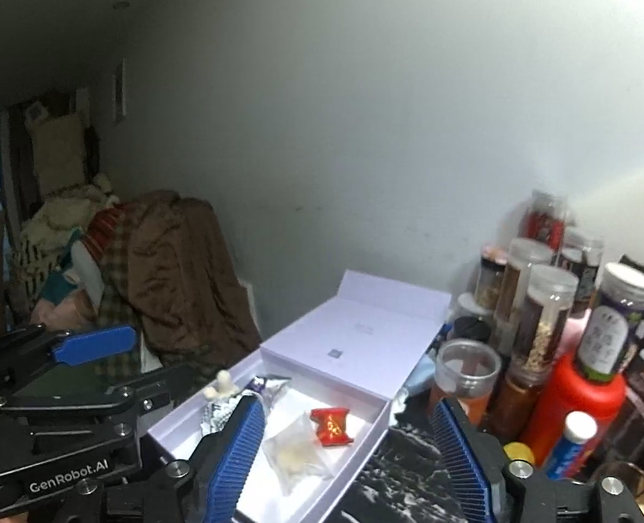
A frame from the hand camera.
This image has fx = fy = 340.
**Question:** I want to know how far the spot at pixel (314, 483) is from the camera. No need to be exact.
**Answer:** From where the picture was taken, the spot at pixel (314, 483) is about 13 in away.

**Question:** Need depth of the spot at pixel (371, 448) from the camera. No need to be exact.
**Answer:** The spot at pixel (371, 448) sits 14 in from the camera.

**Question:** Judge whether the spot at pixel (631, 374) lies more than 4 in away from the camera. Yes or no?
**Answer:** yes

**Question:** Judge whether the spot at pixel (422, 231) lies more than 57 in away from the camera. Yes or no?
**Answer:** no

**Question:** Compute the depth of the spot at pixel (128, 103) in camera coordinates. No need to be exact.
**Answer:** Relative to the camera, the spot at pixel (128, 103) sits at a depth of 60 in.

